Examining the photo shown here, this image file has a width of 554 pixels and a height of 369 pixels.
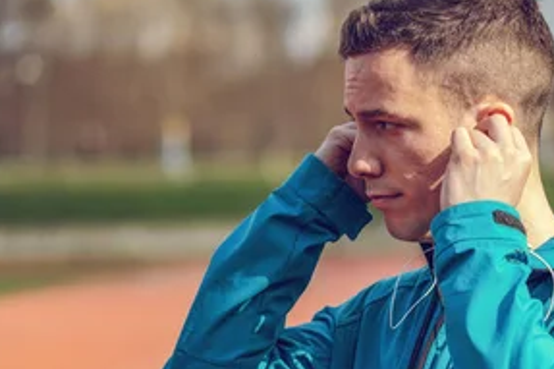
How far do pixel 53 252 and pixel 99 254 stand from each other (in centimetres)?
104

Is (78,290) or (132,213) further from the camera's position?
(132,213)

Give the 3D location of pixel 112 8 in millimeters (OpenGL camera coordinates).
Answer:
(-7094, 7592, -68007)

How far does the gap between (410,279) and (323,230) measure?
0.16 metres

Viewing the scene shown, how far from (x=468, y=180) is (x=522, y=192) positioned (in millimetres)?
119

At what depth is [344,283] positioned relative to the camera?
25308mm

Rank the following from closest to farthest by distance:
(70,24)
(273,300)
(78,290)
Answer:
(273,300)
(78,290)
(70,24)

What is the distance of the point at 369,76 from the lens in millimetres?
2152

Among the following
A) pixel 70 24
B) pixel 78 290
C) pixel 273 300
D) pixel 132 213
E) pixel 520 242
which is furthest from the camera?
pixel 70 24

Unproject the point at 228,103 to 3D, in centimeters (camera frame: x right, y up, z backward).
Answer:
(-230, 387, -7471)

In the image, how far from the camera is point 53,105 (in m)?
72.6

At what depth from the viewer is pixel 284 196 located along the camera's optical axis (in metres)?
2.40

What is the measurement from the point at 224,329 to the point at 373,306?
240 millimetres

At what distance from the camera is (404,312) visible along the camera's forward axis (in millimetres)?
2282

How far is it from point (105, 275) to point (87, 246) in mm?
5761

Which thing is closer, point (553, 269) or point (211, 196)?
point (553, 269)

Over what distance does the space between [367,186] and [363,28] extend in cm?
22

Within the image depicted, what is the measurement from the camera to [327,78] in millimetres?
69470

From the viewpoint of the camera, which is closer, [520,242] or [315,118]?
[520,242]

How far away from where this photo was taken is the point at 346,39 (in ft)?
7.26

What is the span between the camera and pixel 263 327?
7.72 feet

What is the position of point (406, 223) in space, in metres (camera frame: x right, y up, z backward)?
(0.18, -0.05, -2.17)

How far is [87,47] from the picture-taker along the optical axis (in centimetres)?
7031
